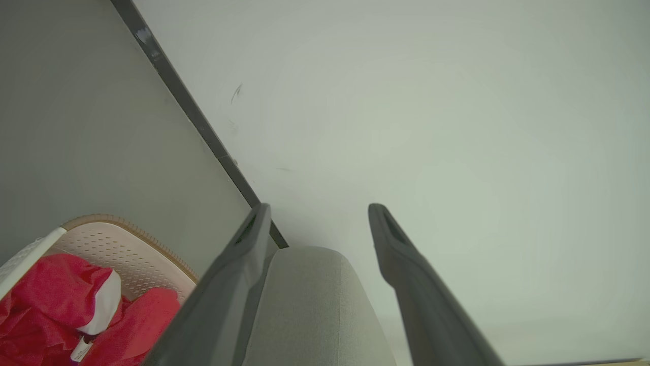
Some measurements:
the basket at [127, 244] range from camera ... 374 mm
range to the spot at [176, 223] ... 628 mm
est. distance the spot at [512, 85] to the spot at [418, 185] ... 372 mm
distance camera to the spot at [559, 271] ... 1043 mm
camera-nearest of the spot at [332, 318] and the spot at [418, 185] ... the spot at [332, 318]
